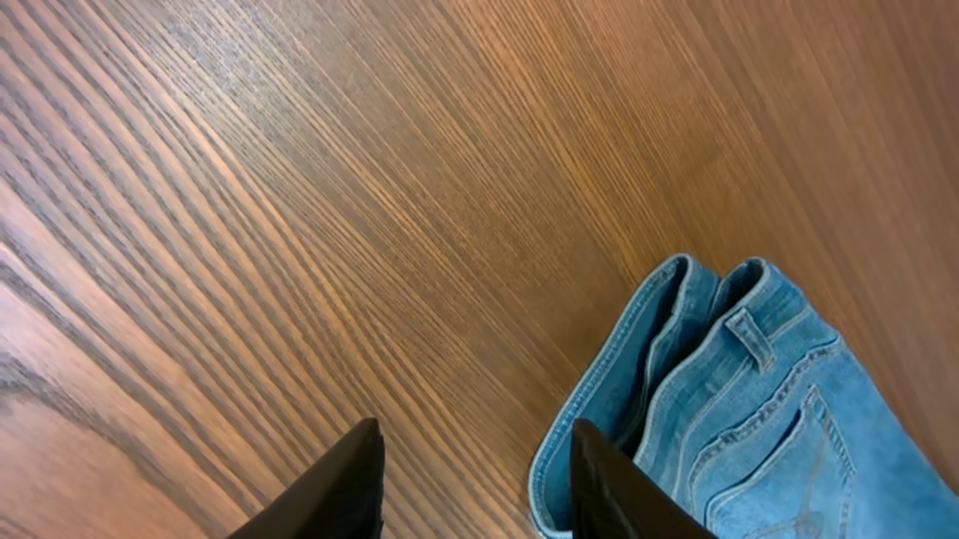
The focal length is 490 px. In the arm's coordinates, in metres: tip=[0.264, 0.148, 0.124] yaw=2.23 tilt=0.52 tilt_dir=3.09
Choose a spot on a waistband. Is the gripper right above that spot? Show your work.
Waistband: pixel (719, 373)
Where the gripper would land: (372, 323)
Offset right in the picture ≈ 0.185 m
Offset up in the picture ≈ -0.034 m
Picture right, in the arm's axes = (cos(yaw), sin(yaw)) = (cos(2.23), sin(2.23)) = (-0.612, 0.790)
Picture up, in the arm's axes = (-sin(yaw), cos(yaw)) = (-0.790, -0.612)
Move = offset right * picture right + offset up * picture up = 0.185 * (-0.612, 0.790) + (-0.034) * (-0.790, -0.612) = (-0.086, 0.167) m
Target = tip + move = (0.264, 0.148) + (-0.086, 0.167) = (0.178, 0.315) m
Length of the move = sqrt((-0.086)^2 + 0.167^2) = 0.188 m
Lined up (within 0.02 m)? 0.188 >= 0.02, so no
